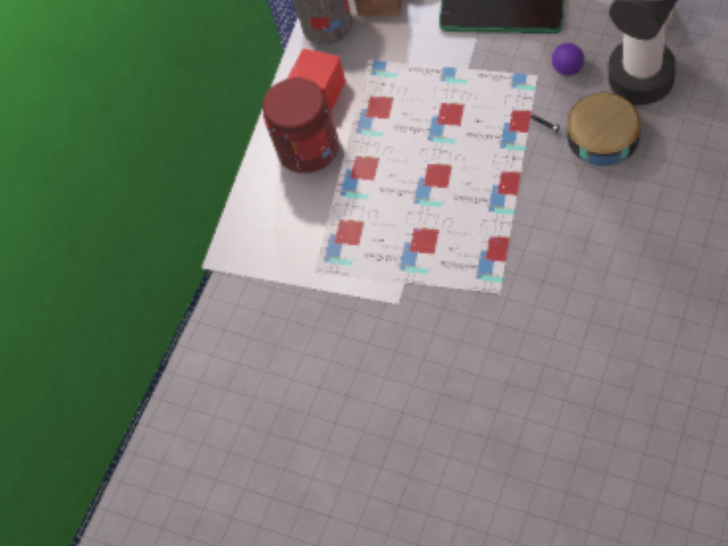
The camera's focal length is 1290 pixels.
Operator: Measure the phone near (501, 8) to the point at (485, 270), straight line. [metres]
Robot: 0.36 m
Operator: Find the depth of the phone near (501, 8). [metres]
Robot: 1.59 m
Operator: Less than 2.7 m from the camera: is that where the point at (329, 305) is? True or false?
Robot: True
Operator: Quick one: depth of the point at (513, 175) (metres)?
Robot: 1.48 m
